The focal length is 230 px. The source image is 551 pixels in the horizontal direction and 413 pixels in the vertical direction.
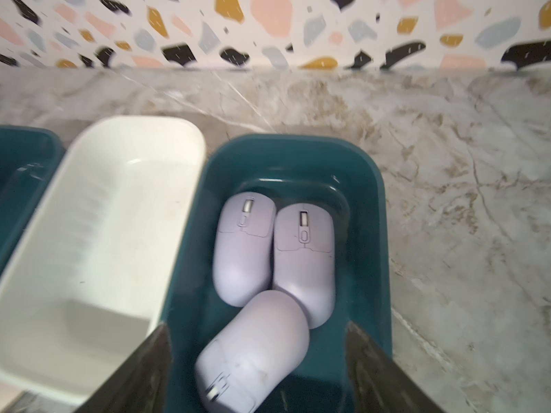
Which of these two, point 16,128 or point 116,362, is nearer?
point 116,362

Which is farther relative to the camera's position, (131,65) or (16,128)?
(131,65)

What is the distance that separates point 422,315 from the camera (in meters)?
0.220

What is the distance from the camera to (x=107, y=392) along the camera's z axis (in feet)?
0.195

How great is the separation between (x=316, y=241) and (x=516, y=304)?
18.1 centimetres

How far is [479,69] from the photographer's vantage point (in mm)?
324

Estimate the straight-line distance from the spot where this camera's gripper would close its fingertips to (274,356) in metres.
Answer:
0.100

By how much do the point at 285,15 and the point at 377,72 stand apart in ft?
0.480

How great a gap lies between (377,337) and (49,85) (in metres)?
0.608

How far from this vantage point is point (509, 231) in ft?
0.791

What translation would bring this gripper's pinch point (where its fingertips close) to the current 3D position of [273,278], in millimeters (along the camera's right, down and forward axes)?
(4, 11, 118)

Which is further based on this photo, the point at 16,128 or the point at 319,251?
the point at 16,128

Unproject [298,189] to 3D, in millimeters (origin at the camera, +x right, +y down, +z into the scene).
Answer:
(25, -18, 267)

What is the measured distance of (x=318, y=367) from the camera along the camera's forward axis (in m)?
0.207

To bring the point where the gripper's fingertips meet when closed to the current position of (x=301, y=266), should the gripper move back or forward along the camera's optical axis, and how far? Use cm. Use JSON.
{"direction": "forward", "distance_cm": 11.0}

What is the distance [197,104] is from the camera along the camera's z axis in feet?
1.125

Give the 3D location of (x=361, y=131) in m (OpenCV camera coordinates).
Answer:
(0.106, -0.088, 0.300)

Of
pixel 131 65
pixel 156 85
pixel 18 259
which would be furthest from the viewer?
pixel 131 65

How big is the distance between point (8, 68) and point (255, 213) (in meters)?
0.613

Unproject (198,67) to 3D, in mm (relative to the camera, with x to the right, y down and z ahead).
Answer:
(-136, -227, 396)

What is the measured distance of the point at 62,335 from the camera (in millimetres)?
220

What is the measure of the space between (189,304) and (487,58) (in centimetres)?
44.0

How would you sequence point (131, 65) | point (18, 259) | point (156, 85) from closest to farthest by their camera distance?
point (18, 259)
point (156, 85)
point (131, 65)

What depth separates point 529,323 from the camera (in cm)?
21.3

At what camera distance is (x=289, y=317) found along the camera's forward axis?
0.185 m

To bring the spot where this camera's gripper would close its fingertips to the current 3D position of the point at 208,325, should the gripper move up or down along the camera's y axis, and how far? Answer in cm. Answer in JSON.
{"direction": "down", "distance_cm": 5.7}

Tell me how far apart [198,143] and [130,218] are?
13.1cm
